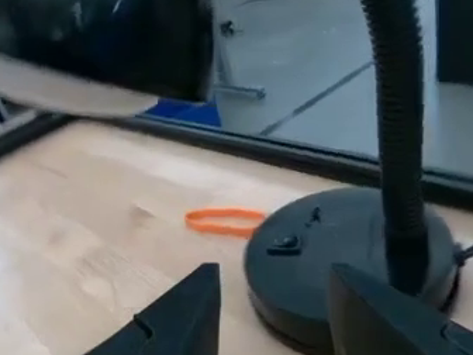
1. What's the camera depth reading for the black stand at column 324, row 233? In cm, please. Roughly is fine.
29 cm
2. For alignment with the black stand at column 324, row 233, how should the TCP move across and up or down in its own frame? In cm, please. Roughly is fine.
5 cm to the right; 6 cm down
